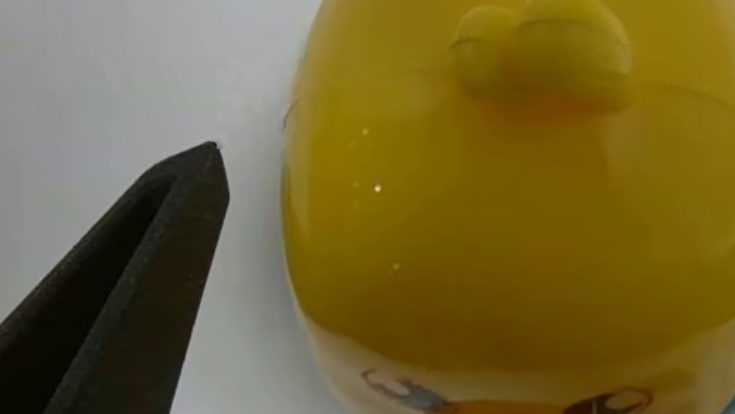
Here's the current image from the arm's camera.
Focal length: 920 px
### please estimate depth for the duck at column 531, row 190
about 6.8 cm

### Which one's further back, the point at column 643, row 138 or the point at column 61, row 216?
the point at column 61, row 216

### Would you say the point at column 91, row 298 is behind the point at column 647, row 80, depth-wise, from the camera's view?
yes

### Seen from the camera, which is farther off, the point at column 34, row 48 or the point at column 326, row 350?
the point at column 34, row 48

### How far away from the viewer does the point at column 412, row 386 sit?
about 8.0 cm

